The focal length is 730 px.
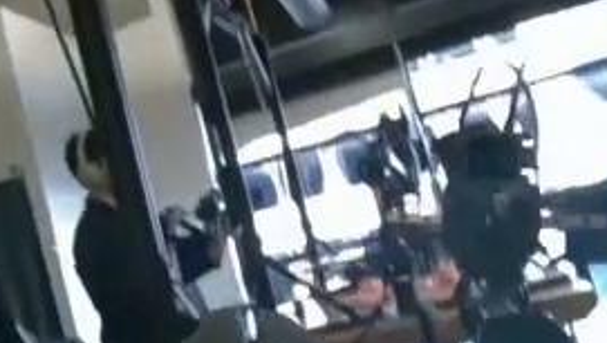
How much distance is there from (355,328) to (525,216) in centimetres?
146.4

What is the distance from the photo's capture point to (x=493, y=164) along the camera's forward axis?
0.653 m

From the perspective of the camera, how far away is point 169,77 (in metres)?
4.278

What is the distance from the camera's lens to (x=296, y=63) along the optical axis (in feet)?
15.583

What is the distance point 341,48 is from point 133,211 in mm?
3877

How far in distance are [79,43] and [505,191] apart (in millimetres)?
501

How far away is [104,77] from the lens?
0.820 m

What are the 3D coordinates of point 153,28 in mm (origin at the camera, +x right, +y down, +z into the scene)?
(-906, -857, 4347)

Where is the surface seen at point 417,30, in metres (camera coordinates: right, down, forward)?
(0.670, -0.849, 4.641)

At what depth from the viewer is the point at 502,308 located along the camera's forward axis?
0.725 meters

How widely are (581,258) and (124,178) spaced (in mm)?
471

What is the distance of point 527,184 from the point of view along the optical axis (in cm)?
61.6

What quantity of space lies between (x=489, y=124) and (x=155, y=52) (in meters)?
3.849

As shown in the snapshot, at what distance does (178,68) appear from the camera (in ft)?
14.056

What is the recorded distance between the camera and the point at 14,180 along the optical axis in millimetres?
3929

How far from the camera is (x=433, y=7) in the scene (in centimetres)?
452.4

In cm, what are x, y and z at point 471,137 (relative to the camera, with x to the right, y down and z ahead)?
(14.4, -2.8, 67.0)

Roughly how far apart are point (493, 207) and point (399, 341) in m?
1.423
